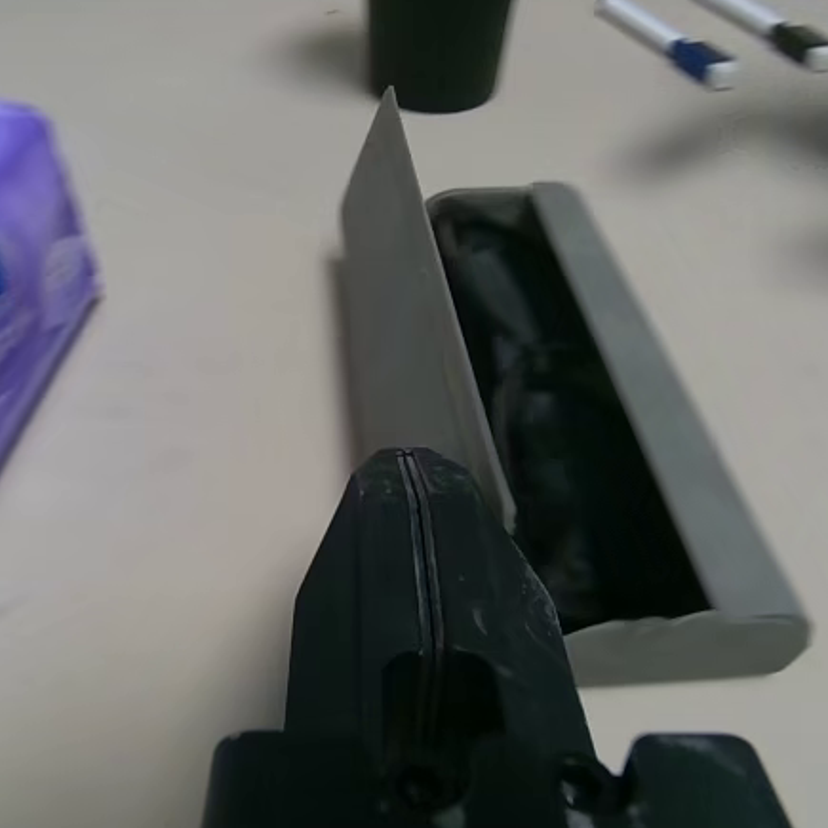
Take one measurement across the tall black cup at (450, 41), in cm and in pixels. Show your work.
Real size ≈ 5.6 cm
Edges: (370, 41), (503, 41)
Size in pixels = 503 - 370 = 133 px
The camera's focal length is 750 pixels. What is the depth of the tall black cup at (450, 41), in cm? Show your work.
Depth = focal length · real size / size in pixels = 750 · 5.6 / 133 = 31.6 cm
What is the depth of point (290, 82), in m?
0.351
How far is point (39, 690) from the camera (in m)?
0.150
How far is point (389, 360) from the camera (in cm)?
17.0
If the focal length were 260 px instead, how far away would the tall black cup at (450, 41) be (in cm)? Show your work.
Depth = focal length · real size / size in pixels = 260 · 5.6 / 133 = 10.9 cm
